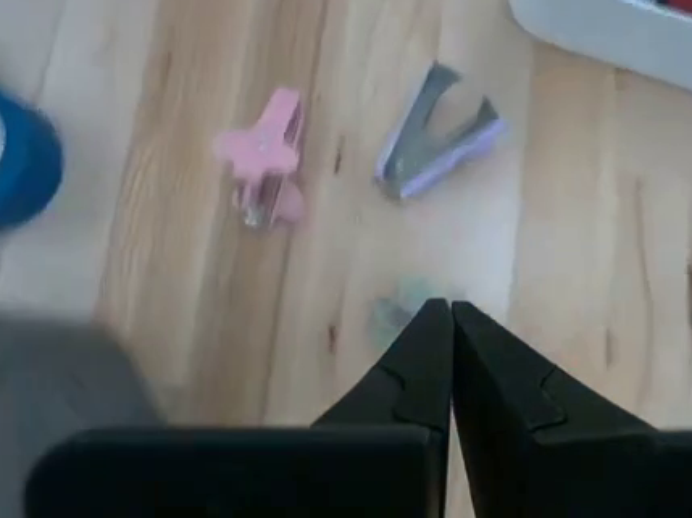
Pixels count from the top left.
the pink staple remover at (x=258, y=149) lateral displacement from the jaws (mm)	64 to the left
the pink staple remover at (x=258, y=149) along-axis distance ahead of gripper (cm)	9.9
